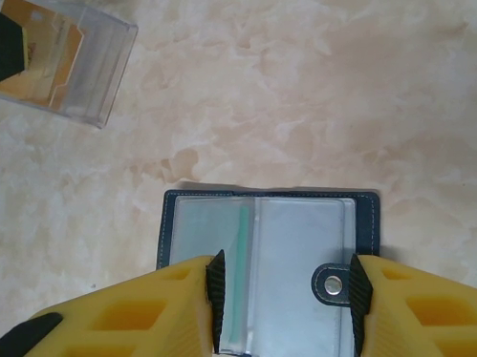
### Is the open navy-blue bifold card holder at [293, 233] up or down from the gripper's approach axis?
down

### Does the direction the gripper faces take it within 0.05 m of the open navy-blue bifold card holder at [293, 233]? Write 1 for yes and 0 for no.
0

